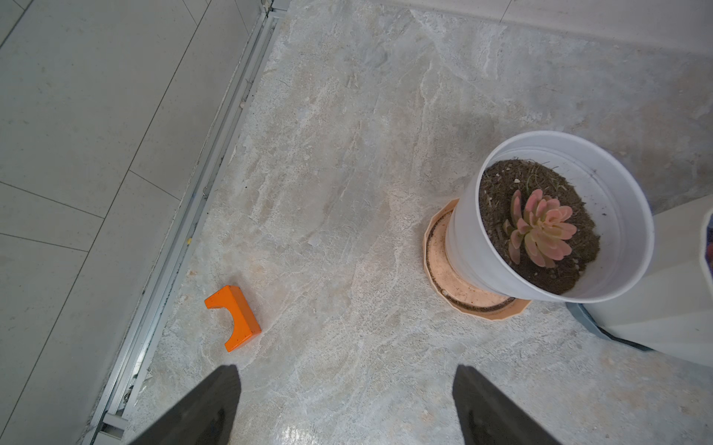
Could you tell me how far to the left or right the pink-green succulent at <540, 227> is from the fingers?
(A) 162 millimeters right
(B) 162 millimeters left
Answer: (A) 162 millimeters right
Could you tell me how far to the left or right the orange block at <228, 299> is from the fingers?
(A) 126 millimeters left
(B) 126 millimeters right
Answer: (A) 126 millimeters left
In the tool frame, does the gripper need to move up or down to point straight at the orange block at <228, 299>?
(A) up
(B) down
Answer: (B) down
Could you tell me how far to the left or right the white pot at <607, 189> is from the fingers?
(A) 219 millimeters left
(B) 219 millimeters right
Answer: (B) 219 millimeters right
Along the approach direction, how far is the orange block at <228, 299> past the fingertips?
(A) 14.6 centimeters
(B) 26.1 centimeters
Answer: (A) 14.6 centimeters
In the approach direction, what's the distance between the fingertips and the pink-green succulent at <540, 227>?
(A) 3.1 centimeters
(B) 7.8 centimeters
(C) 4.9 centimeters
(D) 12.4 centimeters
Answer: (D) 12.4 centimeters
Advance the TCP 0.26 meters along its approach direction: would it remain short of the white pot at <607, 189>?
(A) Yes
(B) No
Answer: (B) No
